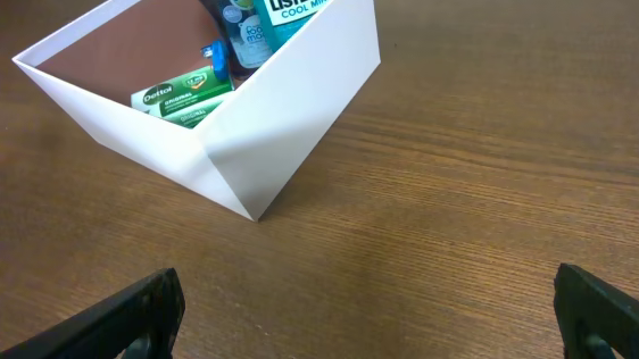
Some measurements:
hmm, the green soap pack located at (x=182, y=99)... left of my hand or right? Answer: Looks like left.
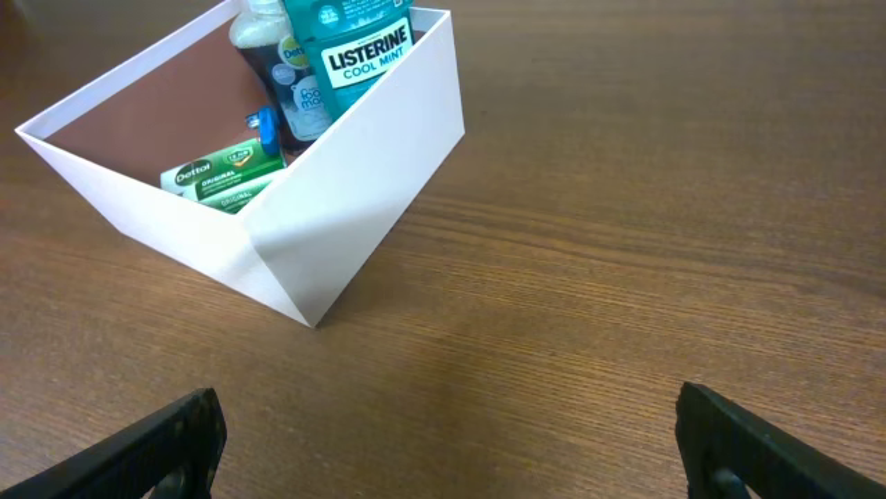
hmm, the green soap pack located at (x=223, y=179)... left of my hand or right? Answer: Looks like left.
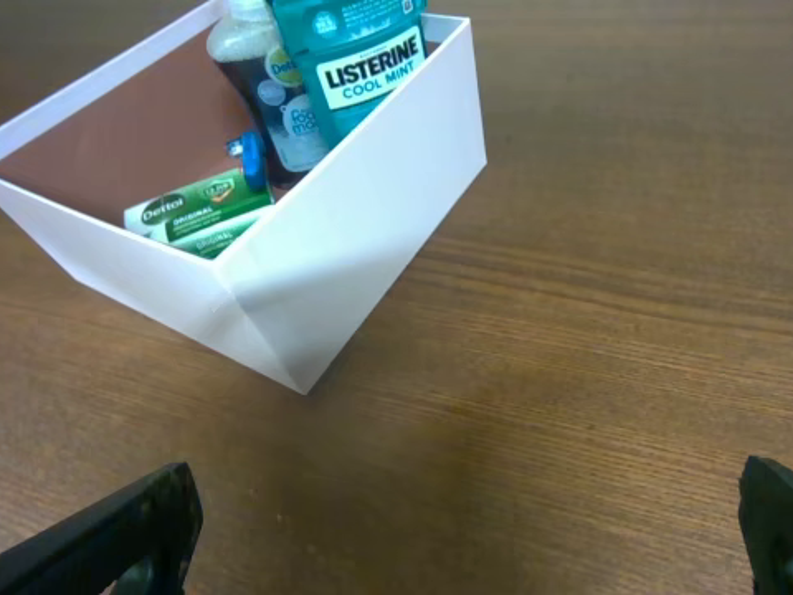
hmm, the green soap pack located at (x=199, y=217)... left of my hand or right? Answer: Looks like left.
